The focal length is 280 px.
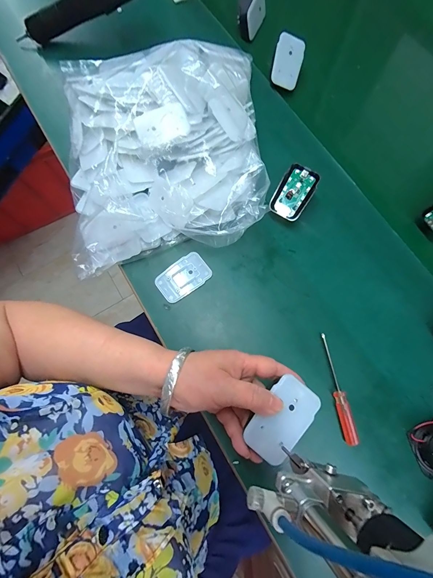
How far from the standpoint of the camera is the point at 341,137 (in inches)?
42.25

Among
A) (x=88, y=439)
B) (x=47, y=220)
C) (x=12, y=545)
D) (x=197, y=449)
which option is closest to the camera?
(x=12, y=545)

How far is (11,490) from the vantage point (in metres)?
0.166

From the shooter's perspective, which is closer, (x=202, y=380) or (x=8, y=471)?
(x=8, y=471)

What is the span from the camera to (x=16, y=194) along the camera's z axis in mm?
1003

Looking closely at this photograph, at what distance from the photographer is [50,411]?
22.2 centimetres

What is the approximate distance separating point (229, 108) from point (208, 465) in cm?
48.4

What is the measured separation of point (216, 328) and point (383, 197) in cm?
114.9

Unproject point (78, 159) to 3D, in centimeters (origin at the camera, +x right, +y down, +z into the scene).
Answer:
(-19.4, -18.3, 39.9)

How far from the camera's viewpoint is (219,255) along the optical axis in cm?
38.6

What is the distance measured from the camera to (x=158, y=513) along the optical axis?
0.760 feet

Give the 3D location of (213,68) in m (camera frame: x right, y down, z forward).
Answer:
(-0.004, -0.291, 0.373)

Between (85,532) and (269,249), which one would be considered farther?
(269,249)

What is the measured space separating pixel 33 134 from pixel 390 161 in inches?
47.89

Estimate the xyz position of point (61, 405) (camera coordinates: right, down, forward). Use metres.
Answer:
(-0.127, 0.096, 0.232)

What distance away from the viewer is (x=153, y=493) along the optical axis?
0.240 meters

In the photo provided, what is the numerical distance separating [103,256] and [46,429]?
213 millimetres

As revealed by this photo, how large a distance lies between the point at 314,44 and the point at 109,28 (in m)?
0.671

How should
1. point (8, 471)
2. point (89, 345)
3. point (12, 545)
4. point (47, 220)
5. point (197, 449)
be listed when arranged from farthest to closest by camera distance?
point (47, 220) → point (197, 449) → point (89, 345) → point (8, 471) → point (12, 545)

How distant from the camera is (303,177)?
0.379m

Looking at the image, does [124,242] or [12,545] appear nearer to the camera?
[12,545]

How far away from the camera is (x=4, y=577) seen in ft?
0.480

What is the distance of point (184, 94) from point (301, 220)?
0.231 meters
